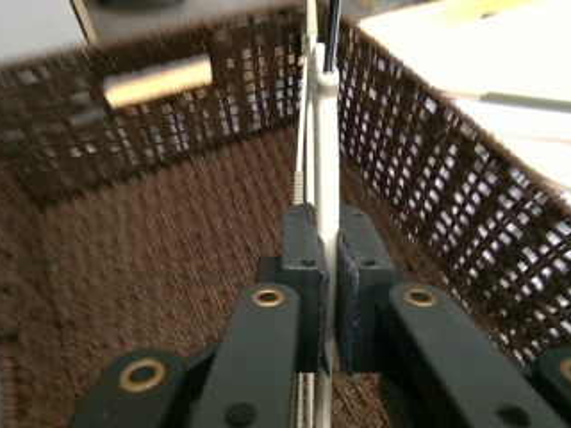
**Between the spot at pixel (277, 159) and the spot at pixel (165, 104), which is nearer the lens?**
the spot at pixel (165, 104)

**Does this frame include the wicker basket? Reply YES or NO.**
YES

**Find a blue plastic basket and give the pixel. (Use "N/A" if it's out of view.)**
N/A

